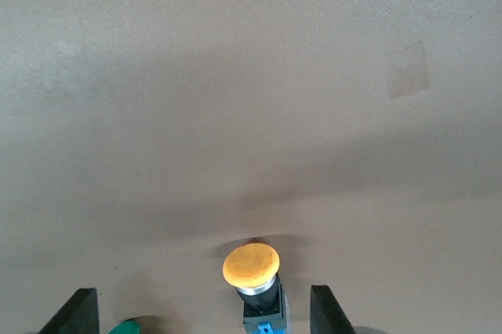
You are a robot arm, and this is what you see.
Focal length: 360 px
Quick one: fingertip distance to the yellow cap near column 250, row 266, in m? 0.080 metres.
